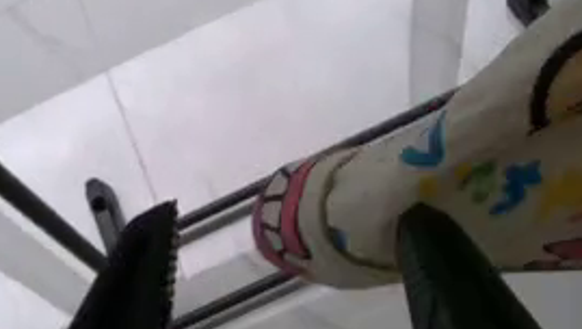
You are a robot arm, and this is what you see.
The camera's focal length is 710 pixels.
Question: does pixel (314,31) sit further than 30 inches away from the lens
Answer: Yep

Question: Please estimate how far pixel (230,37) lies from pixel (176,178). Tell me briefly.
Answer: Going straight from pixel (230,37) to pixel (176,178) covers 10.5 inches.

Question: Distance from pixel (29,70) to pixel (42,174)? Tell me briefly.
Answer: The segment joining pixel (42,174) and pixel (29,70) has a length of 8.3 inches.

Question: Report the depth value at pixel (29,70). Tell me briefly.
Answer: The distance between the lens and pixel (29,70) is 48.5 inches.

Question: At what distance from the camera does pixel (42,174) appear? Tell me briefly.
Answer: The z-distance from the camera to pixel (42,174) is 44.8 inches.

Question: Find the distance between pixel (230,37) and the camera. Tell me briefly.
Answer: The z-distance from the camera to pixel (230,37) is 47.8 inches.

Question: Distance from pixel (422,104) to pixel (236,113)? Tell me briefly.
Answer: Pixel (422,104) lies at a distance from pixel (236,113) of about 11.4 inches.

